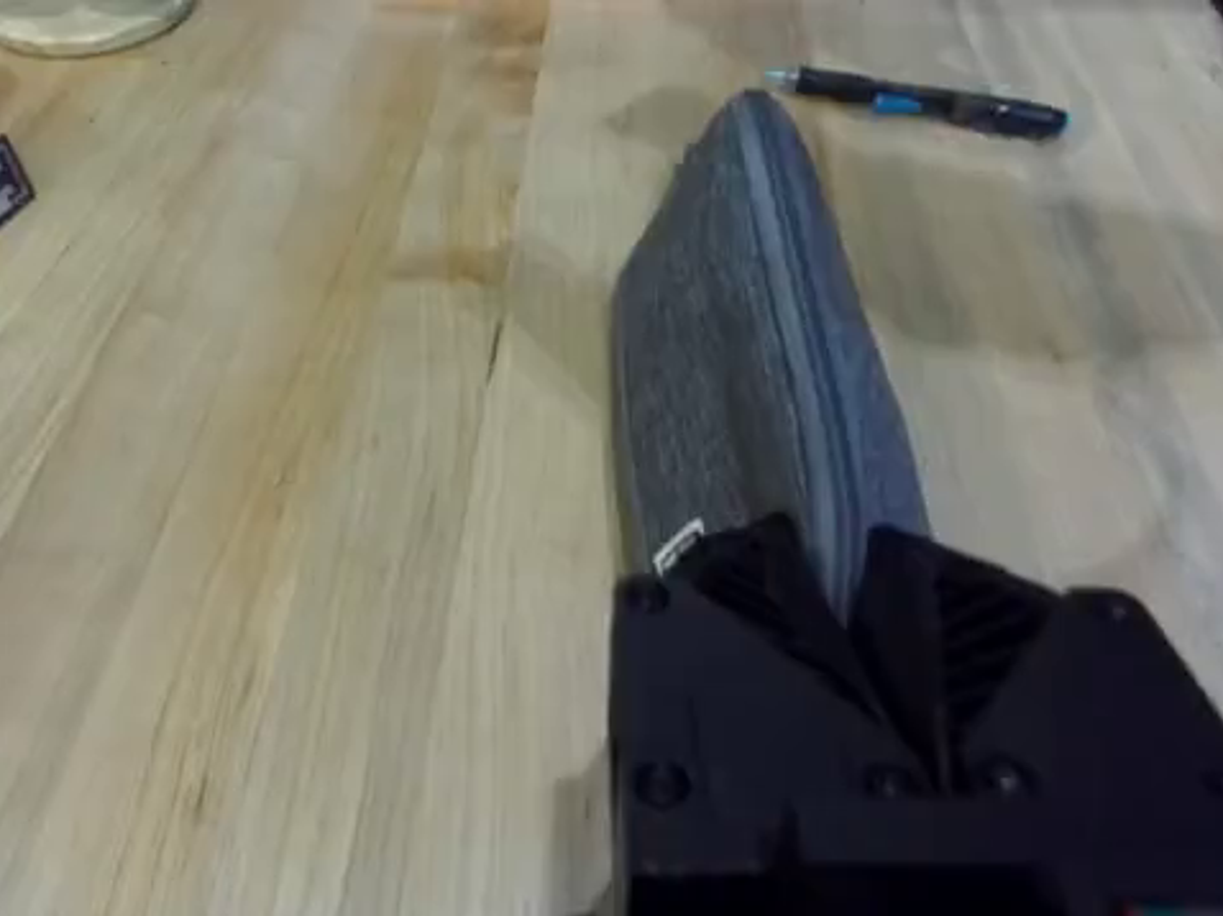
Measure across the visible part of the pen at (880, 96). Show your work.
Physical span: about 14.1 cm
Edge pixels: (767, 79), (1066, 126)
Apparent span = sqrt((1066 - 767)^2 + (126 - 79)^2) = 303 px
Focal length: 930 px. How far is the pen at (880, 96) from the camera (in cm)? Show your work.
Distance from the camera = focal length * physical span / apparent span = 930 * 14.1 / 303 = 43.3 cm
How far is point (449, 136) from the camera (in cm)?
41.8
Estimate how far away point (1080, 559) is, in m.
0.29
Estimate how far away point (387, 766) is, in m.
0.24
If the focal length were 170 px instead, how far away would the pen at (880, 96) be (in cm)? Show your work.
Distance from the camera = focal length * physical span / apparent span = 170 * 14.1 / 303 = 7.9 cm
